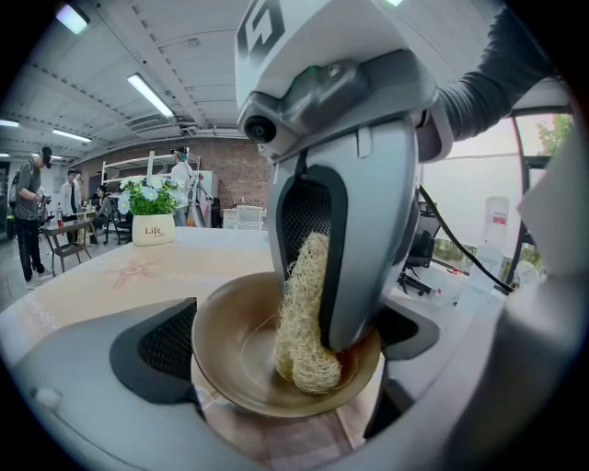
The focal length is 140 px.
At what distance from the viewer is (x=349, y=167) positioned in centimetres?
6.0

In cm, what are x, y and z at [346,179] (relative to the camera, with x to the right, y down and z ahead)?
(2.6, -2.6, 6.1)

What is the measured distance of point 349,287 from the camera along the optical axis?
61 mm

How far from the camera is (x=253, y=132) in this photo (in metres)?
0.080

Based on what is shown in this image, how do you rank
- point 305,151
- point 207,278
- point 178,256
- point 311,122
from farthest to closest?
point 178,256 → point 207,278 → point 305,151 → point 311,122

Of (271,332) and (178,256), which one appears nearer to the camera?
(271,332)

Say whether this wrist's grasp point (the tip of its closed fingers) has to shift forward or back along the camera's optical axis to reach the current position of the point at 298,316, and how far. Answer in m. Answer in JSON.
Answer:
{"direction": "back", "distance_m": 0.034}

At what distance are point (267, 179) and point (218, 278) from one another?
3.372 meters

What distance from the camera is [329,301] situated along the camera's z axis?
0.069 metres

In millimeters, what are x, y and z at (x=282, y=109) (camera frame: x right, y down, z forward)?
(-6, -76, 68)

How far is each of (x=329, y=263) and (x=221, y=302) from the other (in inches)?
3.40

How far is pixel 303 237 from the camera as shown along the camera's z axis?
11.0cm

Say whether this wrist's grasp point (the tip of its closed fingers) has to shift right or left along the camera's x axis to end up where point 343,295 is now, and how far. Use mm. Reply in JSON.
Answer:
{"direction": "right", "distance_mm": 18}

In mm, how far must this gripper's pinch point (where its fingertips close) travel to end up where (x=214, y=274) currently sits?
167

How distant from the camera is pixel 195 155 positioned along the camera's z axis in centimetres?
268.5

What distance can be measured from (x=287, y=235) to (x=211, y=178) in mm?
3070

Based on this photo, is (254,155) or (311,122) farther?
(254,155)

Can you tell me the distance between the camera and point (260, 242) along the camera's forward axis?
41.7cm

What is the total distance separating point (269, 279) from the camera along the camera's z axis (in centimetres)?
13.3

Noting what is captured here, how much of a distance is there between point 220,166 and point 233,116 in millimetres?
1197

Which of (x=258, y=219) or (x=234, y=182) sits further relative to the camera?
(x=234, y=182)

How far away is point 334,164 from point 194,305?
114 millimetres

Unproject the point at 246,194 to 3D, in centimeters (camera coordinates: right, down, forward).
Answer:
(-108.7, -94.9, 318.6)

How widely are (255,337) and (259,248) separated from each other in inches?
10.36

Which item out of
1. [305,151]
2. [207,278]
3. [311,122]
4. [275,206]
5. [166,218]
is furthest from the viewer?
[166,218]

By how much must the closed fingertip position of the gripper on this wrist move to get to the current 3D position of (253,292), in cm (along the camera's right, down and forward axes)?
(-4.3, 0.1, 1.2)

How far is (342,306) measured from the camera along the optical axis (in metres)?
0.062
